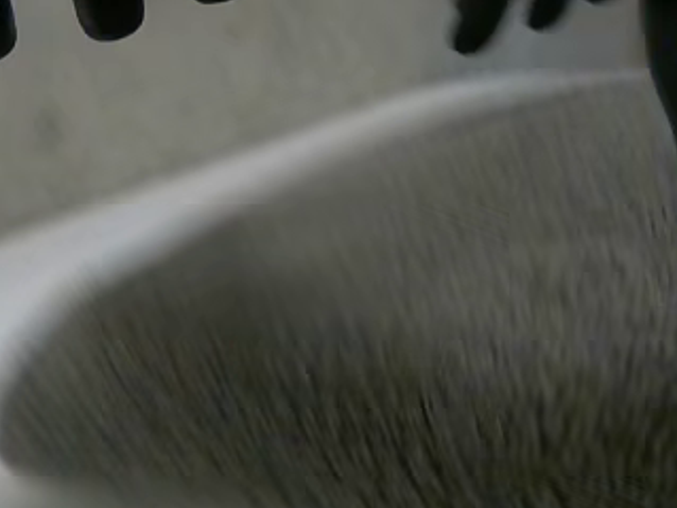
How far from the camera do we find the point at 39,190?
644 mm

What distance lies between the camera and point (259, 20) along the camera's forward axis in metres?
0.778

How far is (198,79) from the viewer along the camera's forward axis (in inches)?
29.04

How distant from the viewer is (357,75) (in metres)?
0.866

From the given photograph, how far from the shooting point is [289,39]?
80.3cm

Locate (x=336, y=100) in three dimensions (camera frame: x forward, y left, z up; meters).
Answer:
(0.848, 0.004, 0.151)

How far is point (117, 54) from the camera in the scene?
68.3 centimetres

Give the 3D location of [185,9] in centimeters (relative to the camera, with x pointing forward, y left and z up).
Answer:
(72.3, 13.3, 21.0)

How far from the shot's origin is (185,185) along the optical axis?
682 mm

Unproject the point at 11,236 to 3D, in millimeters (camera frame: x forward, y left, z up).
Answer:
(626, 254, 14)

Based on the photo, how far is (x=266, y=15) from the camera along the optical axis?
2.564ft

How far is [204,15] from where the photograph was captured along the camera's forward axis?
0.737 metres
